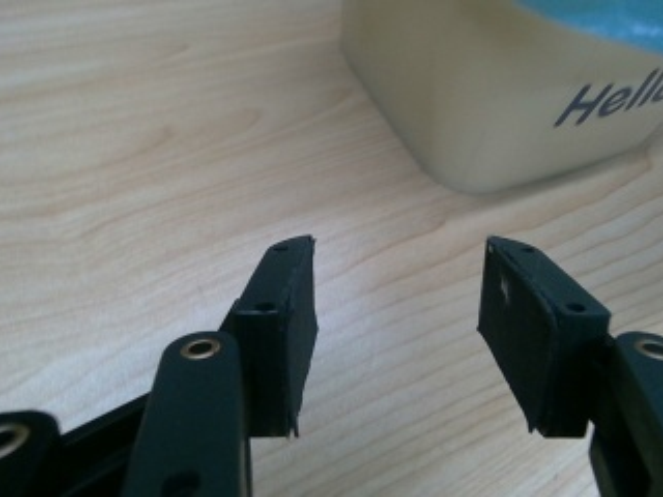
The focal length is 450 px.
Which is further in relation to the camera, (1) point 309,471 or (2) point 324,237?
(2) point 324,237

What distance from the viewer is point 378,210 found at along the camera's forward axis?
0.195 metres

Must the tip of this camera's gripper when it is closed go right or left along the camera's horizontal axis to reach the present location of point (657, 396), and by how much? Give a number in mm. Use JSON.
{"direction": "right", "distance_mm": 26}

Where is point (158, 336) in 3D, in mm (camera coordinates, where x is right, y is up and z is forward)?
(-59, -30, 157)

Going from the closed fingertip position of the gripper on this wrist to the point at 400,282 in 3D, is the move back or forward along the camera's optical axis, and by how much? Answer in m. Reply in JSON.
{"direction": "forward", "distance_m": 0.063}

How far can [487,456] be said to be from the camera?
14.2 cm

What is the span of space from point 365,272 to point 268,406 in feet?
0.340

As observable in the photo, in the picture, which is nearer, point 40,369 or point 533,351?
point 533,351

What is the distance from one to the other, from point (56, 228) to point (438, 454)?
0.161m

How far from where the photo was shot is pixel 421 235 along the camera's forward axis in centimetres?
18.9

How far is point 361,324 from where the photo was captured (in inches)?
6.50

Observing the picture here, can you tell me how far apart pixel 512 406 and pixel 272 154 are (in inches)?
5.69

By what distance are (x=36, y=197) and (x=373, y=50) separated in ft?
0.529

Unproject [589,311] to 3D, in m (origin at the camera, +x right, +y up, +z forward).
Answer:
(0.041, -0.010, 0.070)

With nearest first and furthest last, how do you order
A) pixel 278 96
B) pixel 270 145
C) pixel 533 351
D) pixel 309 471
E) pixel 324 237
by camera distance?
pixel 533 351 → pixel 309 471 → pixel 324 237 → pixel 270 145 → pixel 278 96

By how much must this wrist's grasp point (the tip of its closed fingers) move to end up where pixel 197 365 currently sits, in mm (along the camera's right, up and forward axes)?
(-35, -10, -46)

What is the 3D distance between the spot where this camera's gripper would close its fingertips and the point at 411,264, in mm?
70

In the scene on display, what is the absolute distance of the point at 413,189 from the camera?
0.668 feet

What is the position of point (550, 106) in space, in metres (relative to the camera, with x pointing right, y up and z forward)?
(0.083, 0.054, 0.166)

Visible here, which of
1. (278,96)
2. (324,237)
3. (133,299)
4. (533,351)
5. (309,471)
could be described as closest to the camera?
(533,351)

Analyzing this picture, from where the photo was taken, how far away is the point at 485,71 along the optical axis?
0.155 m

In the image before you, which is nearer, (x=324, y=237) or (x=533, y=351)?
(x=533, y=351)

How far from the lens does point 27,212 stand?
18.1 cm

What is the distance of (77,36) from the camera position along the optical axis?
244 mm

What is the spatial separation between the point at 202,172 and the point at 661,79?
199 mm

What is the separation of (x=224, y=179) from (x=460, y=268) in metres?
0.107

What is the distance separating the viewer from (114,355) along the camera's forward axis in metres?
0.152
